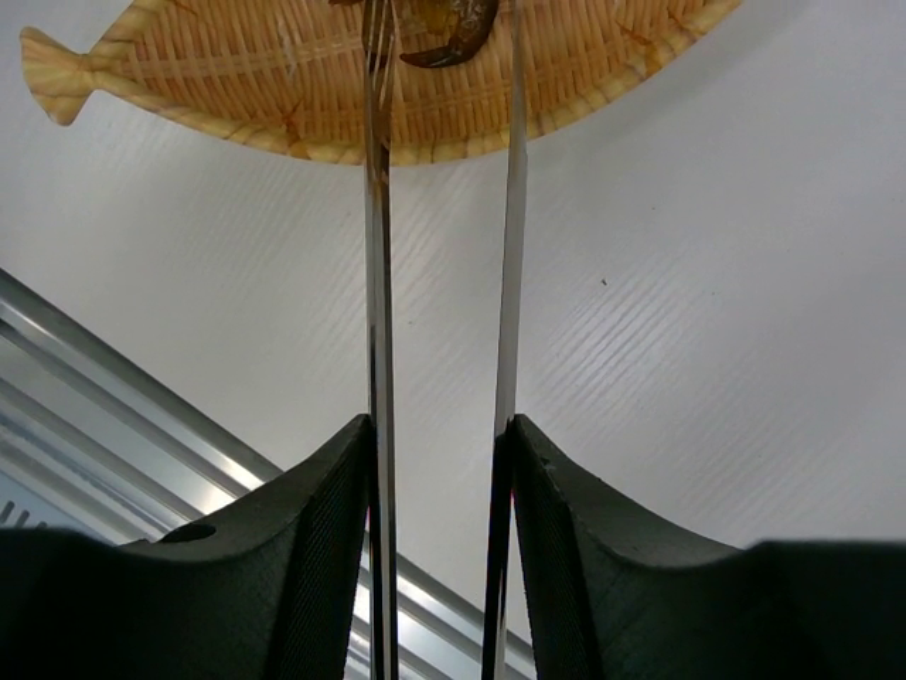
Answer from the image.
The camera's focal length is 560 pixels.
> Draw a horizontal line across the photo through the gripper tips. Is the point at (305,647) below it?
yes
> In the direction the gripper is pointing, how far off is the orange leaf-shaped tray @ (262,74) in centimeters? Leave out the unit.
13.6
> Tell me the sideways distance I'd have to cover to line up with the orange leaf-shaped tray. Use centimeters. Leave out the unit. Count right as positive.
-6.9
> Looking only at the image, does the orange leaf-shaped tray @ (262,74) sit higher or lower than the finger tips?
higher
